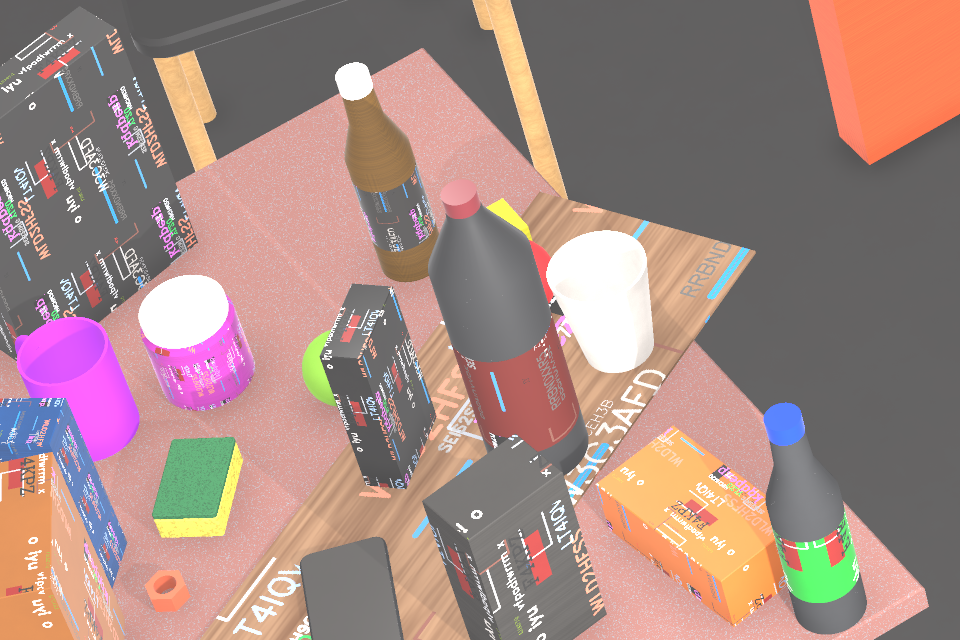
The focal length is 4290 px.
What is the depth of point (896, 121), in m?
5.09
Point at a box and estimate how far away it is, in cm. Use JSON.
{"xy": [515, 548], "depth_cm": 344.4}
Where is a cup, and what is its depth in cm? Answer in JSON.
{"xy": [605, 298], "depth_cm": 377.0}
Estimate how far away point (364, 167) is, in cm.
379.4
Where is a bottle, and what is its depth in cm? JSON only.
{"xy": [504, 331], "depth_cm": 354.6}
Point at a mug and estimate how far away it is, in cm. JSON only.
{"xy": [81, 379], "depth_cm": 375.2}
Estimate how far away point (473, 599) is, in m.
3.49
